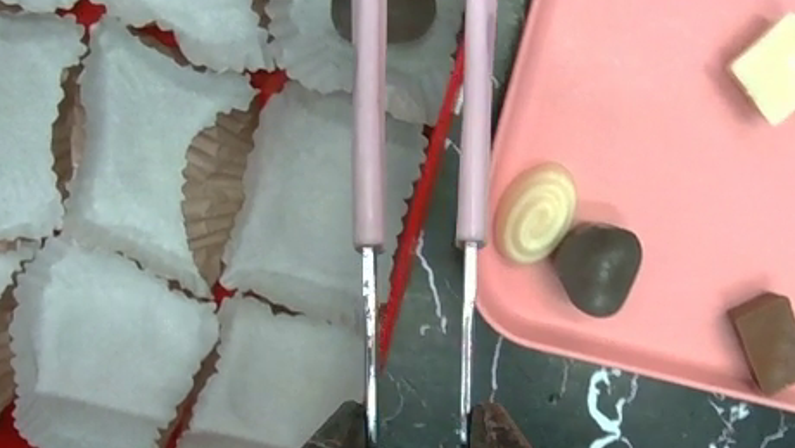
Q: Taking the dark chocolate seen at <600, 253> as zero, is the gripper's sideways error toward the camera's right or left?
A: left
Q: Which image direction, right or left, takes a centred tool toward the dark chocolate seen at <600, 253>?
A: right
